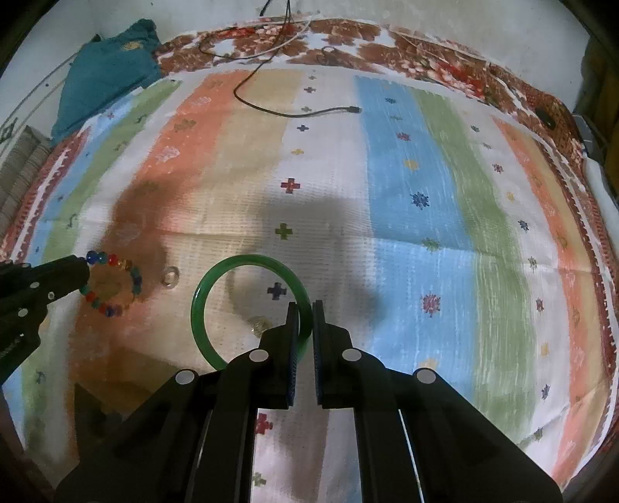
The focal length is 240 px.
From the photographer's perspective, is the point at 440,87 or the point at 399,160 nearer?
the point at 399,160

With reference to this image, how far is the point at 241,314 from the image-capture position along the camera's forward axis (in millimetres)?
190

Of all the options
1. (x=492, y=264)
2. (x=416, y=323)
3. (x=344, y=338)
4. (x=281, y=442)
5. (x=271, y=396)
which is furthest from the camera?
(x=492, y=264)

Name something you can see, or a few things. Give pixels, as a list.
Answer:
- small clear ring (170, 276)
- green bangle (201, 305)

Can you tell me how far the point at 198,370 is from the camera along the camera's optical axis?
16.7 centimetres

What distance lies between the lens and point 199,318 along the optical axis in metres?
0.124

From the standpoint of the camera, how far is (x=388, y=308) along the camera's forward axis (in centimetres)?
18.9

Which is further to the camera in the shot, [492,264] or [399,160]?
[399,160]

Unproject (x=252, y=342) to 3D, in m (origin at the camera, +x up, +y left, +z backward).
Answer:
(-0.072, 0.046, -0.181)

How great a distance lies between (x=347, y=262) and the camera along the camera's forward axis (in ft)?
0.672

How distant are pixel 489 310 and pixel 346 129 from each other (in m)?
0.283

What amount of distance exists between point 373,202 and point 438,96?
0.382 meters

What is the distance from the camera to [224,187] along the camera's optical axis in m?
0.244

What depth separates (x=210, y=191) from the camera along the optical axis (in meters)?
0.243

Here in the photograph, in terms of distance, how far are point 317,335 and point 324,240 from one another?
0.130 m

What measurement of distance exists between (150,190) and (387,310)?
301mm

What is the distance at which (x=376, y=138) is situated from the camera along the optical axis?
0.933 feet

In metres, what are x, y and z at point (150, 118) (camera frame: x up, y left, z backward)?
(0.254, 0.298, -0.320)
